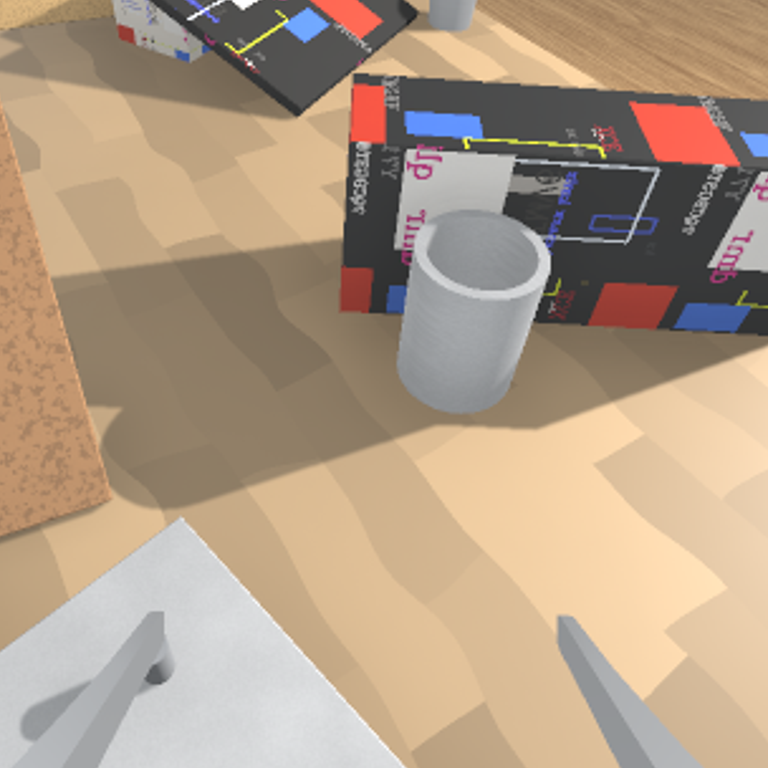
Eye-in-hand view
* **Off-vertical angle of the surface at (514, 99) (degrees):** 90
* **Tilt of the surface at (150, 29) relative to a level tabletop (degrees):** 90
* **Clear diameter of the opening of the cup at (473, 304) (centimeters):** 4.3
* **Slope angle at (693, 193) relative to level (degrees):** 90
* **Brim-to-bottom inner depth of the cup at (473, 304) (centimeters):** 6.2
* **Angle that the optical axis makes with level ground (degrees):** 51
